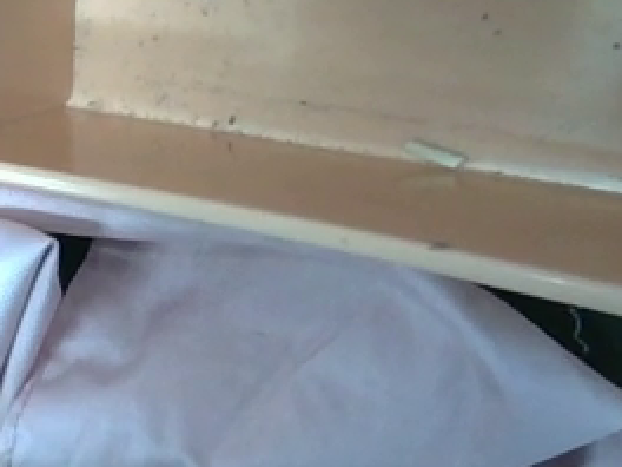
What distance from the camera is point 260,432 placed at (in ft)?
0.377

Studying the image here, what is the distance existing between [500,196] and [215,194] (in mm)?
28

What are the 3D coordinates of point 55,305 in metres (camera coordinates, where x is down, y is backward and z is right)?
(0.009, -0.120, -0.031)

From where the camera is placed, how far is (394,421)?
4.60 inches

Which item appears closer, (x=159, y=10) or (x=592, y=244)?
(x=592, y=244)

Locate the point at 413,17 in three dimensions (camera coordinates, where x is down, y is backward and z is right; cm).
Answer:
(-2.2, -11.4, 1.0)

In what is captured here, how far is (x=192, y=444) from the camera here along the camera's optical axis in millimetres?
113

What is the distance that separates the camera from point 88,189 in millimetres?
99

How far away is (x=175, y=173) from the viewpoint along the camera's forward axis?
0.338ft

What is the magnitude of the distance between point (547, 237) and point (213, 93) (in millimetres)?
47

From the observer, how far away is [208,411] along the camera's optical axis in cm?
11.6

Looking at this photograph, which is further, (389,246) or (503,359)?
(503,359)

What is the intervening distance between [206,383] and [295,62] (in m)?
0.038

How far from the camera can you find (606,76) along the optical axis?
0.108m

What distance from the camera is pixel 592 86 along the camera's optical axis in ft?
0.357

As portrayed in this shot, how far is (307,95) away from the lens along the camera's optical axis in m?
0.119

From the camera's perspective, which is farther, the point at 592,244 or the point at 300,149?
the point at 300,149

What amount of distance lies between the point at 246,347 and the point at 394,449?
0.066 ft

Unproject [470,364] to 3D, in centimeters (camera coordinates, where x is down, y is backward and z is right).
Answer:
(1.5, -11.8, 1.7)

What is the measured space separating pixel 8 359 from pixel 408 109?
0.177ft
